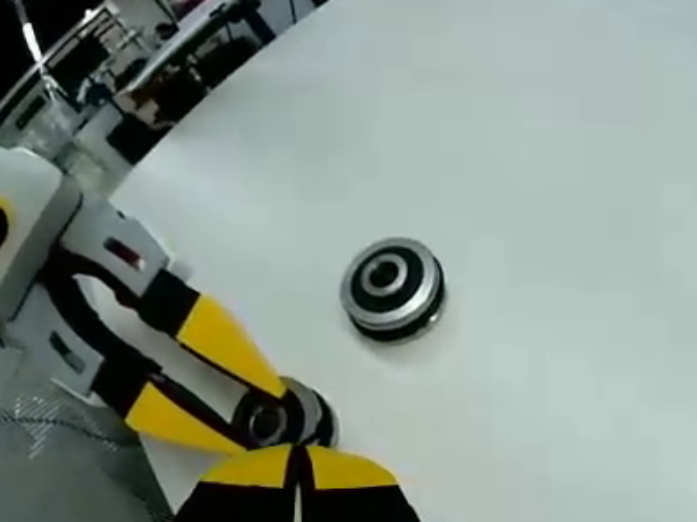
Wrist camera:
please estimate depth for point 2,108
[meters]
It's about 2.541 m away.
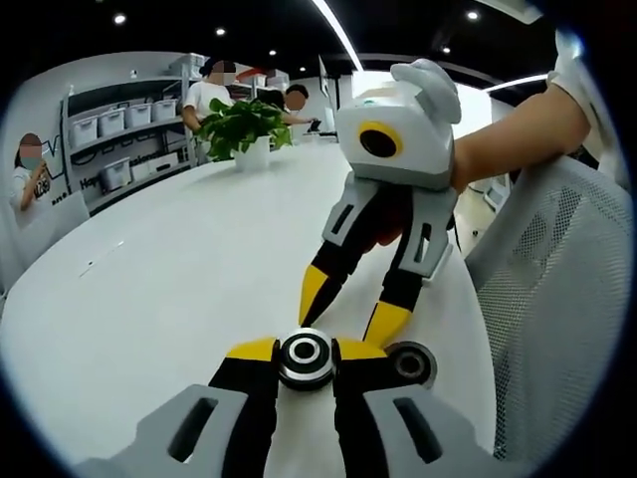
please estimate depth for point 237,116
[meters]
It's about 0.571 m away.
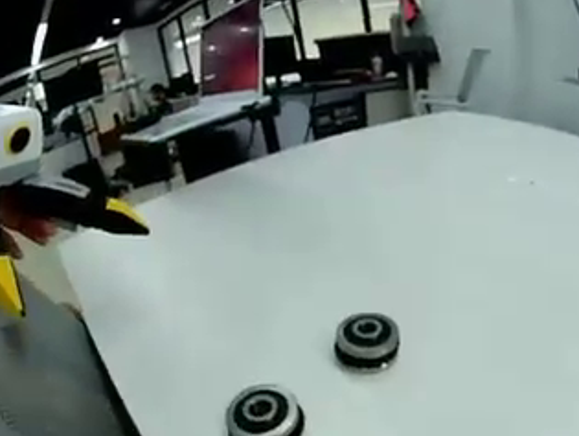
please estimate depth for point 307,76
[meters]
It's about 2.501 m away.
